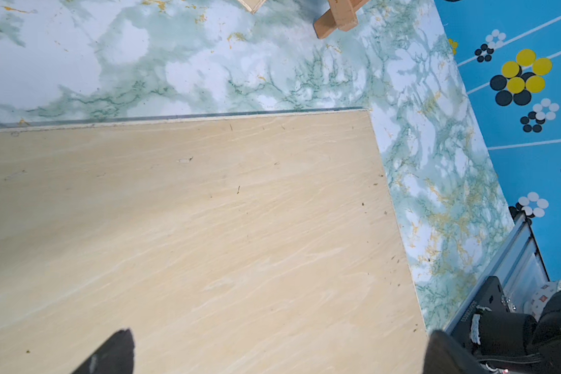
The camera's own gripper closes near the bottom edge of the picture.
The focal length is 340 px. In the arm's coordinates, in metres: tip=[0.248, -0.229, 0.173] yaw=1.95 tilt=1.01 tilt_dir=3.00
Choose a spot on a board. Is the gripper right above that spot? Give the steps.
Board: at (84, 265)
Spot straight below the gripper: (116, 318)
Offset right in the picture ≈ -0.024 m
Offset up in the picture ≈ 0.030 m
Picture right, in the arm's axes = (cos(yaw), sin(yaw)) = (cos(1.95), sin(1.95)) = (-0.370, 0.929)
Picture up, in the arm's axes = (-sin(yaw), cos(yaw)) = (-0.929, -0.370)
Move = offset right × picture right + offset up × picture up = -0.024 × (-0.370, 0.929) + 0.030 × (-0.929, -0.370) = (-0.019, -0.033) m
Target = tip + move = (0.248, -0.229) + (-0.019, -0.033) = (0.229, -0.262) m
Distance to move = √((-0.019)² + (-0.033)²) = 0.038 m
Lined up (within 0.02 m)? 0.038 ≥ 0.02, so no
